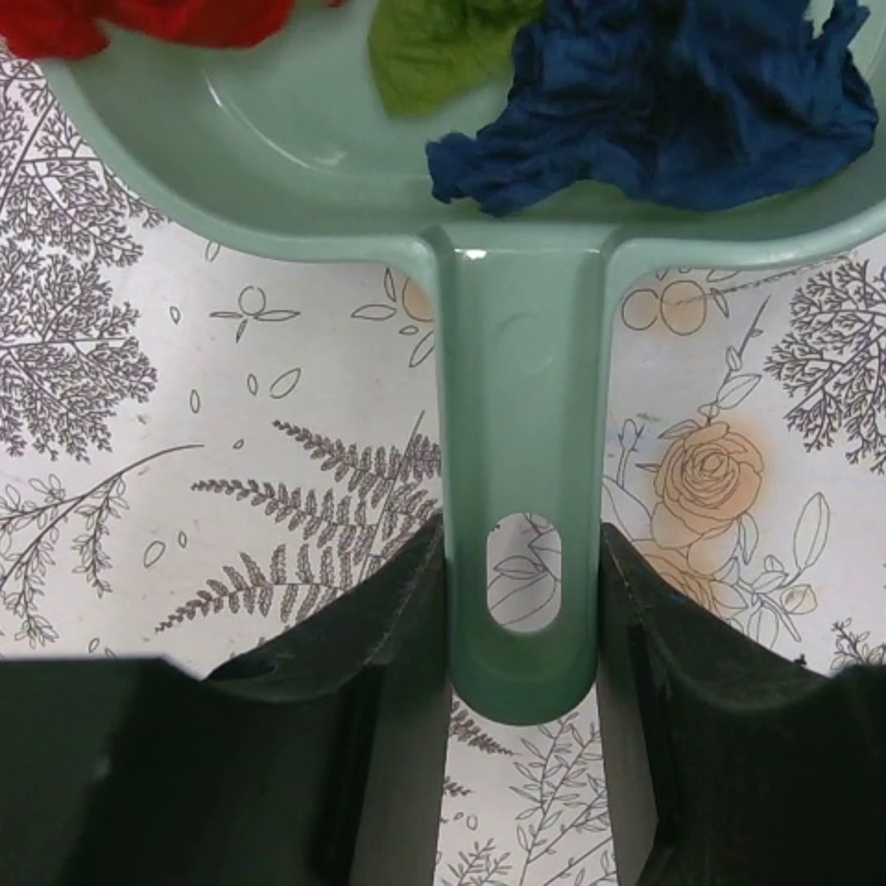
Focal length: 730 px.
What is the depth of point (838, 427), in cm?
17.7
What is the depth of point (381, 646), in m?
0.082
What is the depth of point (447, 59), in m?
0.119
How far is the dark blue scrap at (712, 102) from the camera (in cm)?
11.0
